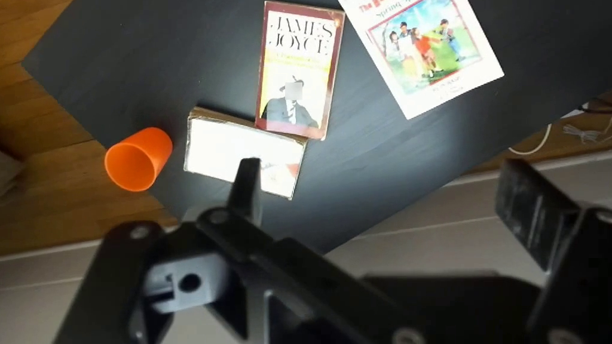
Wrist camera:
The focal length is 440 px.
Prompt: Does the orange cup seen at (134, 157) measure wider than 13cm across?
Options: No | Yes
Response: No

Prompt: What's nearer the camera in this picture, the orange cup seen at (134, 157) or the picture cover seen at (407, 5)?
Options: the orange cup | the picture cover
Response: the picture cover

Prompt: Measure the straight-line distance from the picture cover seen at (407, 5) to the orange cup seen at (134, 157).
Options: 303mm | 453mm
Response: 453mm

